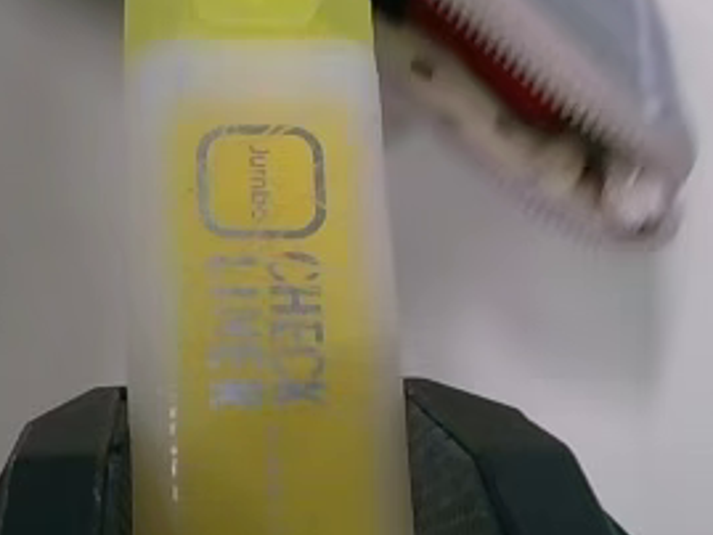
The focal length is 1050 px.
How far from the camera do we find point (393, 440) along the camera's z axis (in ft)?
0.288

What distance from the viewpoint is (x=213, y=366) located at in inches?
3.38

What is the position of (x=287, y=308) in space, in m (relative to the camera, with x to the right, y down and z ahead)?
(-0.006, 0.004, 0.089)

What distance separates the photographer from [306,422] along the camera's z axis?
8.6 cm

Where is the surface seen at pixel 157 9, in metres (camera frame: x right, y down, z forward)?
(-0.019, -0.025, 0.101)

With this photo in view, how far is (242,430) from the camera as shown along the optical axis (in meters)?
0.085

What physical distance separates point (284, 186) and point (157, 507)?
0.031 metres

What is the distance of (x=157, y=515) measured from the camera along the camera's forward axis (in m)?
0.081

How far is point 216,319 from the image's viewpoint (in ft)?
0.287

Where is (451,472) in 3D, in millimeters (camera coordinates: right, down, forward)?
(7, 15, 80)

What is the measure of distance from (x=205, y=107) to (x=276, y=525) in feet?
0.125

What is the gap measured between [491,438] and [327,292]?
0.020 metres

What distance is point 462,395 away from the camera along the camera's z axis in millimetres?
91

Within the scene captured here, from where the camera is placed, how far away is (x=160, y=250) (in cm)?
8.9

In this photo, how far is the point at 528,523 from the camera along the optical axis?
2.78 inches
